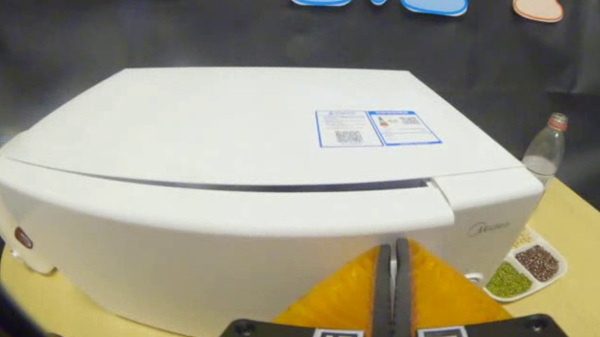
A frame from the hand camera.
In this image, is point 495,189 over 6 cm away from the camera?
Yes.
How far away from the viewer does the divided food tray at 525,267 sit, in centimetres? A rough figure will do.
35 cm.
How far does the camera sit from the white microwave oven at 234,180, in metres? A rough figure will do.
0.17 m.
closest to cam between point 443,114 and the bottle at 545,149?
Point 443,114.
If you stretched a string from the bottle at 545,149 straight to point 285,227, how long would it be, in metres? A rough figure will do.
0.42 m.
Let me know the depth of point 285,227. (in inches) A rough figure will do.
6 in.
